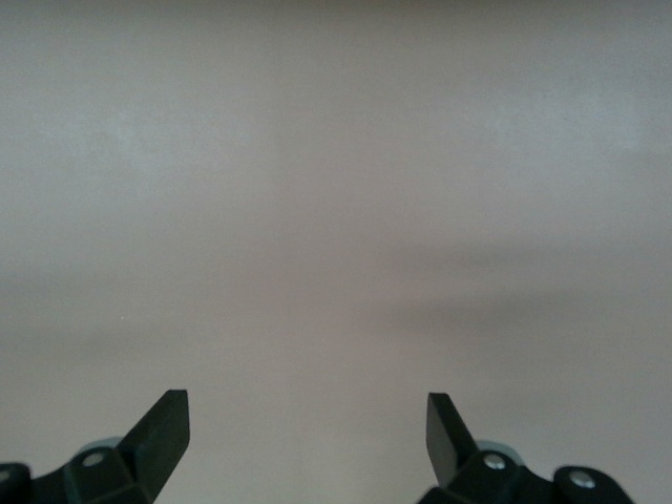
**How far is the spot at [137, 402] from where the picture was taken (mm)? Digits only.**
575

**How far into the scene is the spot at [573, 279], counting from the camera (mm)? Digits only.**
570

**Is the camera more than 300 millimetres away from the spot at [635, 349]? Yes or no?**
yes

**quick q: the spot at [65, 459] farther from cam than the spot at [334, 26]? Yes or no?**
yes

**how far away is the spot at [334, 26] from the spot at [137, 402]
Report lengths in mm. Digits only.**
575

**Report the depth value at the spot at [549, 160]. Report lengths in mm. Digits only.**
541

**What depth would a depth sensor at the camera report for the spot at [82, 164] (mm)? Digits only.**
518

